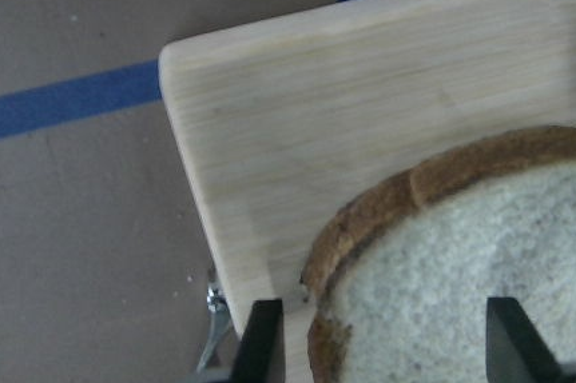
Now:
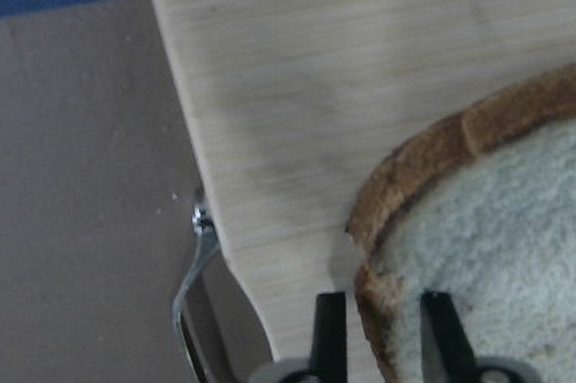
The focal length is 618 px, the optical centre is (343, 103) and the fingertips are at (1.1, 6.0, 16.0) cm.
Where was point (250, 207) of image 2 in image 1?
[257, 283]
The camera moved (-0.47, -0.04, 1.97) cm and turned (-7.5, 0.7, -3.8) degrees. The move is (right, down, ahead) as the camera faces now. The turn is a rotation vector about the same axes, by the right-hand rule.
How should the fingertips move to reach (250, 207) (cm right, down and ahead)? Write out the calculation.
Same point in image 1: (257, 283)
Lens distortion: small
With the camera's turn undone = (257, 283) rotated by (7.5, -0.7, 3.8) degrees = (243, 192)
Shift in y = 192 - 207 = -15 px
Pixels from centre = 192 - 103 = 89 px
Depth = (focal length * move down - pixels from centre * move ahead) / shift = (618 * (-0.04) - 89 * 1.97) / (-15) = (-24.72 - 175.33) / (-15) = -200.05 / (-15) = 13.3 cm
Right of the camera = (x - centre x) * depth / focal length = (250 - 343) * 13.3 / 618 = -2.0 cm
Down from the camera = (y - centre y) * depth / focal length = (207 - 103) * 13.3 / 618 = 2.2 cm
From the fingertips = (right, down, depth) - fingertips = (-2.0, 2.2, 13.3) - (1.1, 6.0, 16.0) = (-3.1, -3.8, -2.7) cm
If I closed now, would that point be between the fingertips? no
